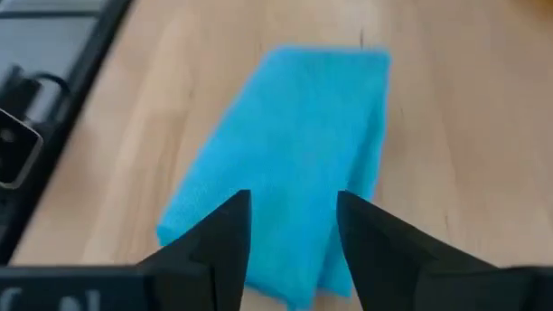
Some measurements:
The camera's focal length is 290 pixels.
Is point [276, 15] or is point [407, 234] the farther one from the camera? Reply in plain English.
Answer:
Depth comparison of point [276, 15] and point [407, 234]: the farther is point [276, 15].
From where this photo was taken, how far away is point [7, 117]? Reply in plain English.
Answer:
The range from the camera to point [7, 117] is 18.5 centimeters.
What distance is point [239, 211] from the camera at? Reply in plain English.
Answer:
The depth of point [239, 211] is 8.6 centimeters.
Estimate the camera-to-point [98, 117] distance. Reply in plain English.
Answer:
From the viewpoint of this photo, point [98, 117] is 23.3 centimeters away.
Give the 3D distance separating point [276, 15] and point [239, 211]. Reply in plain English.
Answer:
The direct distance between point [276, 15] and point [239, 211] works out to 23.7 centimeters.
